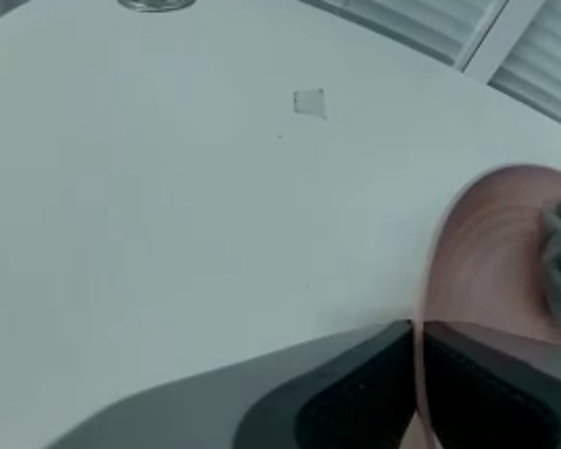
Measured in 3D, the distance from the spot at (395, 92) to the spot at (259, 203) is 5.6 in.
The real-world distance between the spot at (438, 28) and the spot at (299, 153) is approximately 9.3 in.
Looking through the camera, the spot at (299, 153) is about 6.8 in away.
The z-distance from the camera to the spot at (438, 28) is 10.2 in.
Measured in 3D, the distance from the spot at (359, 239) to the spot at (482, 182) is 2.8 in.
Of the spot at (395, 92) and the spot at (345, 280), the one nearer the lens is the spot at (345, 280).
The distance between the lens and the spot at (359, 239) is 6.0 in.
